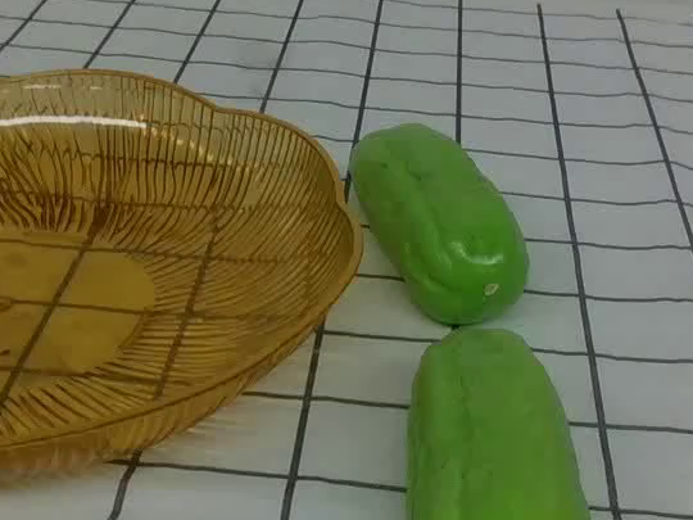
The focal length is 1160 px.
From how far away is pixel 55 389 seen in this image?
14.75 inches

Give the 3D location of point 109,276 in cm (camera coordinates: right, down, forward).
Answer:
(-8.9, 0.6, 43.6)

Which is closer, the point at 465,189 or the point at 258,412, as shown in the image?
the point at 258,412

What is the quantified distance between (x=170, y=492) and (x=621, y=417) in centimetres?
15.0

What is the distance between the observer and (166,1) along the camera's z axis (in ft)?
2.287

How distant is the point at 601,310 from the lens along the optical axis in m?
0.438

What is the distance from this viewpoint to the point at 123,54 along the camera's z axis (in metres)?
0.621

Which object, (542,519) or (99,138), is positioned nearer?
(542,519)

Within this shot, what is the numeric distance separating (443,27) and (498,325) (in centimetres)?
30.8

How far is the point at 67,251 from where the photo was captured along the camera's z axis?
0.448 m

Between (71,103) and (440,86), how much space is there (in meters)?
0.210

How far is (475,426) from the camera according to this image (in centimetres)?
30.5

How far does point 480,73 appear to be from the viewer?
63.2 cm

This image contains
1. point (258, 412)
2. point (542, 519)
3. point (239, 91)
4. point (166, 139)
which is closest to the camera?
point (542, 519)

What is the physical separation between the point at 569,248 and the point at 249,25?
0.905ft

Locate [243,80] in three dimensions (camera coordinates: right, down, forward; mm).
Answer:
(-53, -91, 604)

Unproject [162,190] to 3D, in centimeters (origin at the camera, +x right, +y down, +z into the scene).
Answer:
(-7.5, -2.8, 47.5)

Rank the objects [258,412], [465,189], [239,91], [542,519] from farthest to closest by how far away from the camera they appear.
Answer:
1. [239,91]
2. [465,189]
3. [258,412]
4. [542,519]

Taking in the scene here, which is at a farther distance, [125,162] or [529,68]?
[529,68]

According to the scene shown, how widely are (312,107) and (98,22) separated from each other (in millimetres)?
155

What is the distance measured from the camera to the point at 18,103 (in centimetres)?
48.2

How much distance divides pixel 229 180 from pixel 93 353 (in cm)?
10.7

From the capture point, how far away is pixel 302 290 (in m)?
0.403
